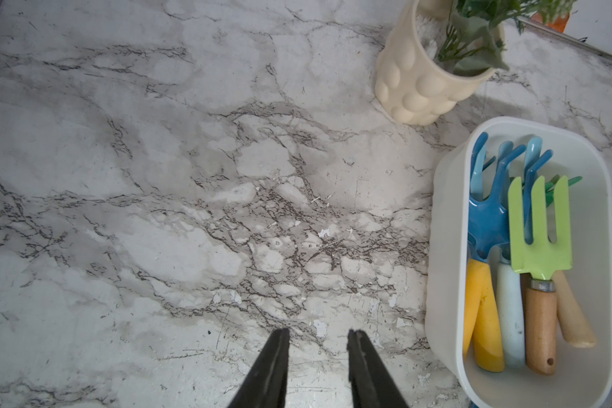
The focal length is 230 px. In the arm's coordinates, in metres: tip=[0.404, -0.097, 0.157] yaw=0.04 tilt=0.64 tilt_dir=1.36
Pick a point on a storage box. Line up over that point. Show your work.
Storage box: pixel (445, 250)
Spot straight below the gripper: (292, 285)
Gap right in the picture ≈ 0.142 m
Gap up in the picture ≈ 0.031 m
Picture right, in the arm's axes = (cos(yaw), sin(yaw)) = (cos(0.04), sin(0.04)) = (0.999, 0.040)
Picture up, in the arm's axes = (-sin(yaw), cos(yaw)) = (-0.040, 0.999)
Move = gap right * picture right + gap up * picture up = 0.142 * (0.999, 0.040) + 0.031 * (-0.040, 0.999) = (0.141, 0.037) m
Target = tip + move = (0.404, -0.097) + (0.141, 0.037) = (0.545, -0.060) m
Length of the move = sqrt(0.141^2 + 0.037^2) = 0.146 m
Lined up to begin with (within 0.02 m)? 0.146 >= 0.02, so no
